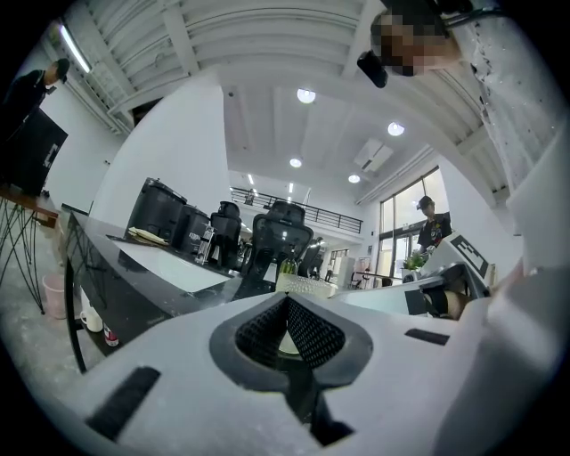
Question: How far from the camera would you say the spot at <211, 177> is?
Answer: 253.4 cm

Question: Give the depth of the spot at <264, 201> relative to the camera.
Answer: 714.2 cm

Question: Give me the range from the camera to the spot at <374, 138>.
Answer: 382.1 cm

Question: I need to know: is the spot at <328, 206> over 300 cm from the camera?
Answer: Yes

